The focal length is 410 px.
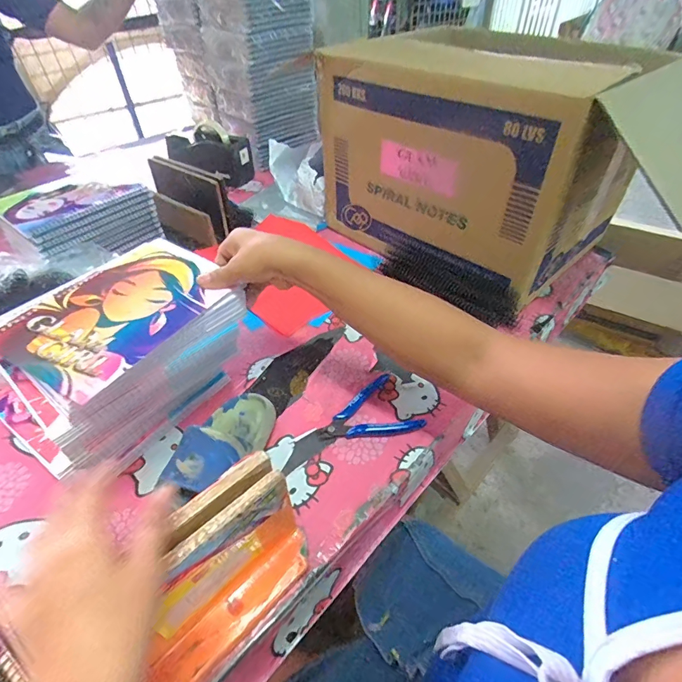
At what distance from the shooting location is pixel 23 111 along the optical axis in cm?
111.0

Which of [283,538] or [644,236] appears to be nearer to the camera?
[283,538]

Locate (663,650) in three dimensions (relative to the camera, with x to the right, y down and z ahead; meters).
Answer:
(0.132, 0.126, 0.167)

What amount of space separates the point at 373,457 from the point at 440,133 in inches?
16.56

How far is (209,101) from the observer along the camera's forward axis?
1.050m

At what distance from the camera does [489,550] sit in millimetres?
1314

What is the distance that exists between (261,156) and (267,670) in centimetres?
101.6

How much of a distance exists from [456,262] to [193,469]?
0.466m

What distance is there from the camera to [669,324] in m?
1.470

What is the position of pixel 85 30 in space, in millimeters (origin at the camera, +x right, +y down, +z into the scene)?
(-673, -820, 1082)

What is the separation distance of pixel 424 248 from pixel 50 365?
0.524 m

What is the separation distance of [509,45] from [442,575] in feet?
2.895

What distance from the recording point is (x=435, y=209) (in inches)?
24.15

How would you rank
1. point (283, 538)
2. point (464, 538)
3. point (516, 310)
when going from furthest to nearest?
point (464, 538) → point (516, 310) → point (283, 538)

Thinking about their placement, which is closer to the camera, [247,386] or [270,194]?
[247,386]

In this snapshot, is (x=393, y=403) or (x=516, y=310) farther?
(x=516, y=310)

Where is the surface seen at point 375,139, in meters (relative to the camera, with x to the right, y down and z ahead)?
(0.053, -0.311, 0.634)

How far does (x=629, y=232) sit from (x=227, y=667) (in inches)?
76.57

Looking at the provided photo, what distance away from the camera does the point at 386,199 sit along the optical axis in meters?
0.684

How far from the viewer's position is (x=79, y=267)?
640 millimetres

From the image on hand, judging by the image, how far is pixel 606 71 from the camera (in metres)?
0.528

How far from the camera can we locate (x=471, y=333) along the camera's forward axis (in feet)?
1.235

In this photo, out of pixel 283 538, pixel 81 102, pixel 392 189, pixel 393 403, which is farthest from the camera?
pixel 81 102
